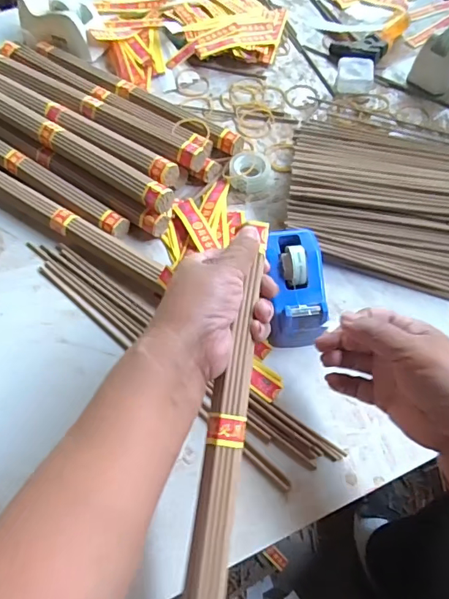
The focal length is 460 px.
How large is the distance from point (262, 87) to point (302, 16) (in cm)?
17.5

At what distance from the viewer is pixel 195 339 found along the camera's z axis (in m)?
0.286

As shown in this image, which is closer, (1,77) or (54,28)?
(1,77)

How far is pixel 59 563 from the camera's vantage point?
22.3 cm

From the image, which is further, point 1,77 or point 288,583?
point 288,583

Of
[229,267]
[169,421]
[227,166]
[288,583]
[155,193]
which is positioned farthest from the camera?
[288,583]

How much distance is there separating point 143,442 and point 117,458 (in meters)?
0.017

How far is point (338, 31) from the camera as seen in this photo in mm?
679

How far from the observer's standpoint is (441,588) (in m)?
0.381

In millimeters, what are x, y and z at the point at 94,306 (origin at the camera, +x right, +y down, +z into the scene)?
(-127, 7, 453)

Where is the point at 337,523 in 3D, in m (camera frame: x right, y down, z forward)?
(0.183, 0.362, 0.738)

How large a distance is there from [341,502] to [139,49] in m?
0.611

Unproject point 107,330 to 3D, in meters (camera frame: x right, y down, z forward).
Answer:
(-0.111, 0.030, 0.440)

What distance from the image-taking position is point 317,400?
40.5 centimetres

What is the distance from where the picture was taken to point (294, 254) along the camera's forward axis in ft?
1.361

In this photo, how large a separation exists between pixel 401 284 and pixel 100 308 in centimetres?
29.9

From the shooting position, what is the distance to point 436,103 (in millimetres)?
605

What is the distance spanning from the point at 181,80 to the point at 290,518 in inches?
21.22

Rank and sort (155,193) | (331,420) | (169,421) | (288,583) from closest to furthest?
(169,421)
(331,420)
(155,193)
(288,583)

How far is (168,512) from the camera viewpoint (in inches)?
14.22

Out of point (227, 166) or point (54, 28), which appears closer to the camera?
point (227, 166)

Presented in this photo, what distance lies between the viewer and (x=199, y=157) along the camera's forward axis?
19.98 inches

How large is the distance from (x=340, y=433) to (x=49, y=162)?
1.361 feet
